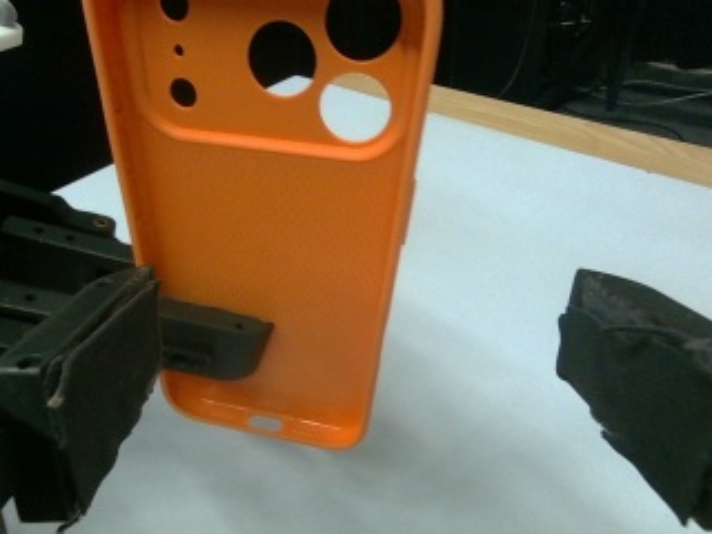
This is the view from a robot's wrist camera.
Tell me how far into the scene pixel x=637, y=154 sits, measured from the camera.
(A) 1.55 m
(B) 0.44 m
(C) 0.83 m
B
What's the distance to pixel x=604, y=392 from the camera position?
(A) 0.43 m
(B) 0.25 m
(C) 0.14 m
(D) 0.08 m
D
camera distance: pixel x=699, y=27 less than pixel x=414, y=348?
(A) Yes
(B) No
B
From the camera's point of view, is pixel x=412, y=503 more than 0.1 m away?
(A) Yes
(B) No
A
